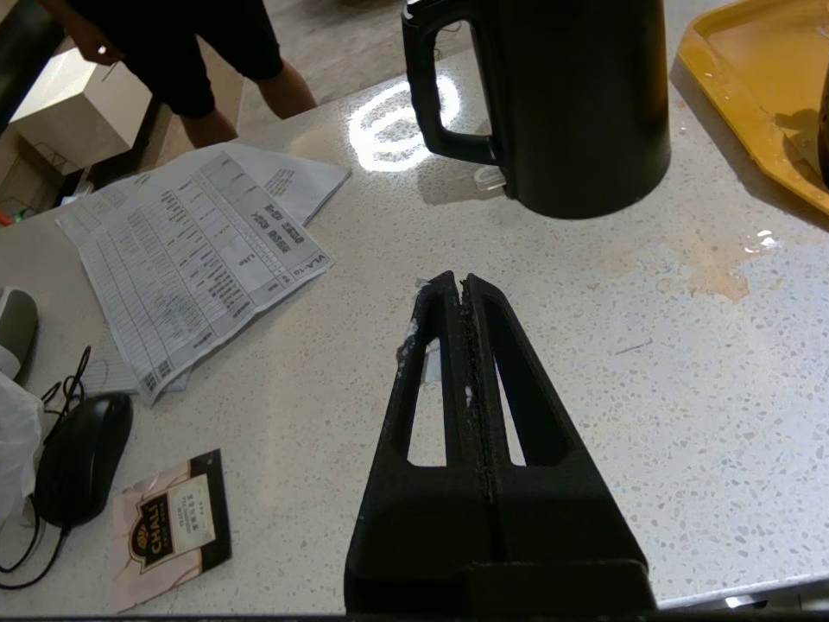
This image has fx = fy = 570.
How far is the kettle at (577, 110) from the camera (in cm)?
42.2
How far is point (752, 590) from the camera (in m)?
0.283
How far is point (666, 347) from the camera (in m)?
0.369
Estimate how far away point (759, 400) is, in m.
0.332
